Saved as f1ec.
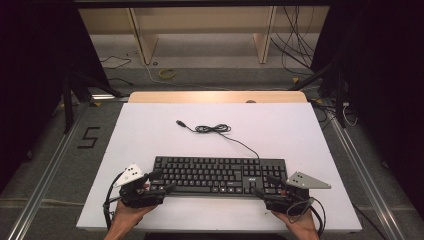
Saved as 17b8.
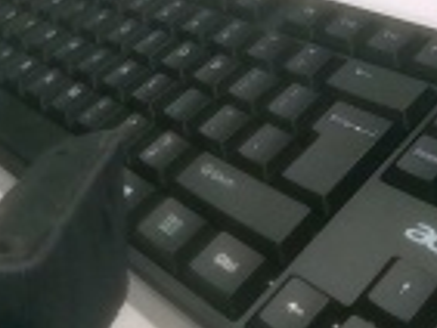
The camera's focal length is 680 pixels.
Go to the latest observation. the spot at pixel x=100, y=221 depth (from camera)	8.9 cm.
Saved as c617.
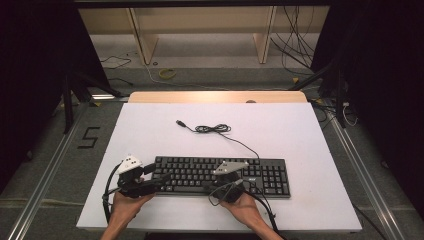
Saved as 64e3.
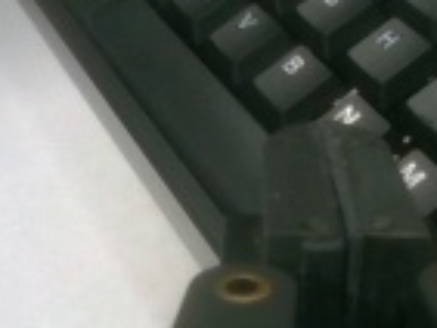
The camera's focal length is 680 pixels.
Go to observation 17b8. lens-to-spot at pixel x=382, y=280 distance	16.4 cm.
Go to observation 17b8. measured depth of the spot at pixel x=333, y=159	19.4 cm.
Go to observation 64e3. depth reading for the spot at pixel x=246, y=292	7.0 cm.
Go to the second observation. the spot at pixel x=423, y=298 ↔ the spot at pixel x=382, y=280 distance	1.1 cm.
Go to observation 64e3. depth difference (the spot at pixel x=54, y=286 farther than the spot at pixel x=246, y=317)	9.5 cm.
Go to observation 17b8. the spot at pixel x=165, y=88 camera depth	24.1 cm.
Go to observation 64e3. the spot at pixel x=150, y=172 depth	16.9 cm.
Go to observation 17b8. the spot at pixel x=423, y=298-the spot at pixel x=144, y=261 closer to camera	The spot at pixel x=423, y=298.
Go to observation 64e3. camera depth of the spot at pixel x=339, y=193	8.5 cm.
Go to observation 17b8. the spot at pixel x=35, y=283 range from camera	7.0 cm.
